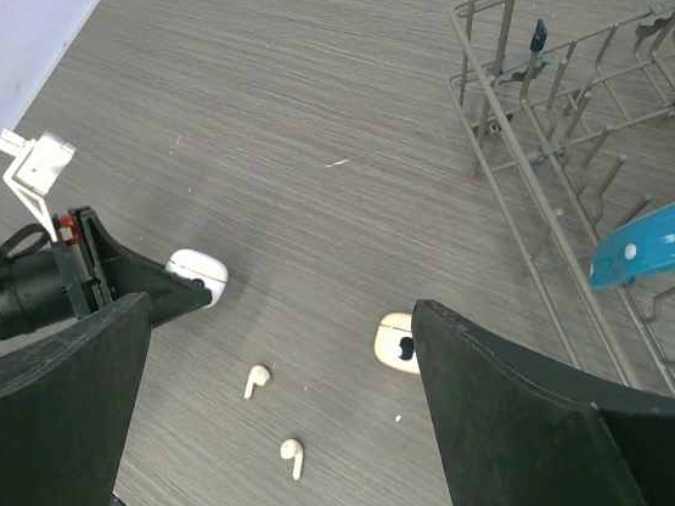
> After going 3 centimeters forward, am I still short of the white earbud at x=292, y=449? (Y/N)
Y
